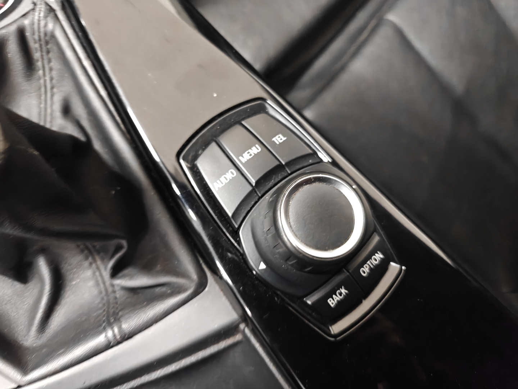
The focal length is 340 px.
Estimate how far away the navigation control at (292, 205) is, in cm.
16.3
